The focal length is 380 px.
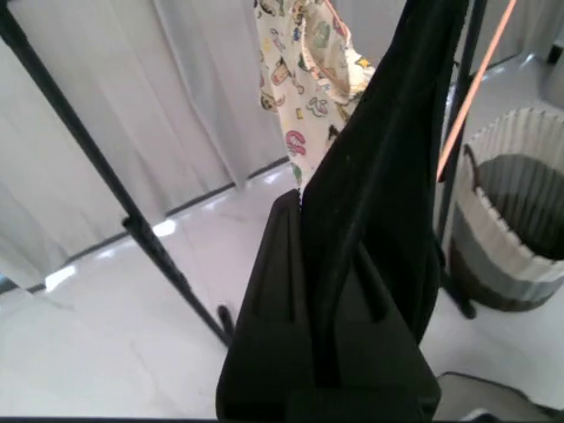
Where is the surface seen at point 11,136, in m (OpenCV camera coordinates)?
(-0.894, -0.246, 1.225)

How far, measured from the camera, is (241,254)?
1.511 meters

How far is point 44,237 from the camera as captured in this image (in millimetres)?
1489

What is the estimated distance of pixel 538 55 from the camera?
1.995m

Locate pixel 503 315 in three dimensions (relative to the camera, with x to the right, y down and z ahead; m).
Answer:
(0.694, 0.327, 1.204)

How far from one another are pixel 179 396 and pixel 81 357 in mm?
413

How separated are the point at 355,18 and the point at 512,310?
3.811ft

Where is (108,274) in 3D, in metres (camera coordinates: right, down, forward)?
(-0.711, 0.259, 1.541)

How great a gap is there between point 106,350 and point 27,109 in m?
0.852

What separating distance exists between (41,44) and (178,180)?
70.3 centimetres

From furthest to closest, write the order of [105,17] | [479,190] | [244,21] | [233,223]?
1. [233,223]
2. [244,21]
3. [105,17]
4. [479,190]

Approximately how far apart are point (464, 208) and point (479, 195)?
10.0 cm

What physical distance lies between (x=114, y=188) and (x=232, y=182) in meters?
1.119

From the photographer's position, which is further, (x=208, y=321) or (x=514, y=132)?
(x=514, y=132)

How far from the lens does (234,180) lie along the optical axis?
168.1 centimetres

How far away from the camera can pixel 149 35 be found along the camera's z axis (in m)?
1.223

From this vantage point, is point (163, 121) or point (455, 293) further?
point (163, 121)

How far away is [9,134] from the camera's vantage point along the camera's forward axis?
122.0 centimetres

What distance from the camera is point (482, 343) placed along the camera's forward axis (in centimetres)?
115.9

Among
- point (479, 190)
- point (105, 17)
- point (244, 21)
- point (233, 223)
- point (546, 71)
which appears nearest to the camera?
point (479, 190)

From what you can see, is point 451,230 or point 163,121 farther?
point 163,121

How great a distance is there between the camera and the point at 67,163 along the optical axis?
1.365m

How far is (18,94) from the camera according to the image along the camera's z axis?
1.140m
